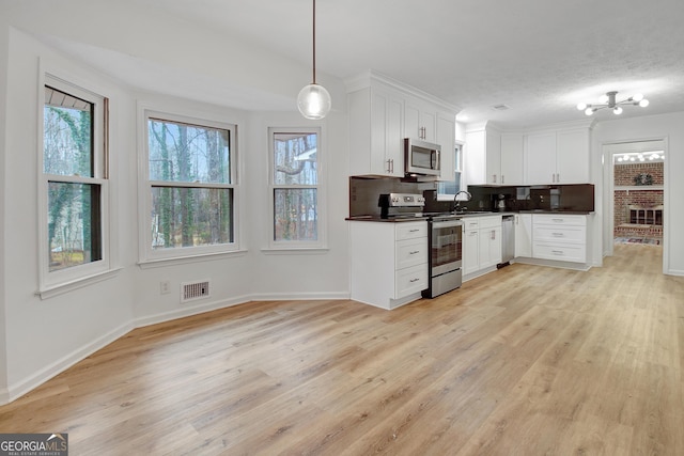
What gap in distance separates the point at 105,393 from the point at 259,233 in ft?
6.73

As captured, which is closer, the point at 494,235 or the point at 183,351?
the point at 183,351

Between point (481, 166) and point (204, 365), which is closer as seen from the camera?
point (204, 365)

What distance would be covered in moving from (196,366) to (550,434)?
6.71 ft

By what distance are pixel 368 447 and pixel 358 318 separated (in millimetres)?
1731

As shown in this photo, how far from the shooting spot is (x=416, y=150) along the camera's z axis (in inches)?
165

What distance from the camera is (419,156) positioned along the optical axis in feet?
14.0

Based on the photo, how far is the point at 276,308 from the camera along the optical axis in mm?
3602

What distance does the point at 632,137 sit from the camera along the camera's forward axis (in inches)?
219

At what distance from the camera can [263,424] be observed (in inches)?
68.2

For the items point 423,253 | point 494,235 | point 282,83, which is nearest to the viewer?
point 282,83

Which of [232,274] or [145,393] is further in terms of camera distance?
[232,274]

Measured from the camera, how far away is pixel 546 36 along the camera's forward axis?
288 cm

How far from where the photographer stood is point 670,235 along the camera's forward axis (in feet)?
17.2

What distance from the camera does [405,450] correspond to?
1.55 metres

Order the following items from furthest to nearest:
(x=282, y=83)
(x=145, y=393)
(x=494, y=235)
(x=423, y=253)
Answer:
1. (x=494, y=235)
2. (x=423, y=253)
3. (x=282, y=83)
4. (x=145, y=393)

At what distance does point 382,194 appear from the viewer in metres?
4.29

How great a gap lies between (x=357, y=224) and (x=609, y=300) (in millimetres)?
2849

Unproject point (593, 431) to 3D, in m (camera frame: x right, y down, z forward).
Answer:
(1.17, 0.95, 1.65)

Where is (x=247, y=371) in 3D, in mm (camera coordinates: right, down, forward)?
(-605, 916, 2277)

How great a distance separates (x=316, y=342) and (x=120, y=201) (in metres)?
1.97

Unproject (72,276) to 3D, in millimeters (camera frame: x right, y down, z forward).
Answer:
(-1864, 332, 2461)

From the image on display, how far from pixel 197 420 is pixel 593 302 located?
3943 millimetres
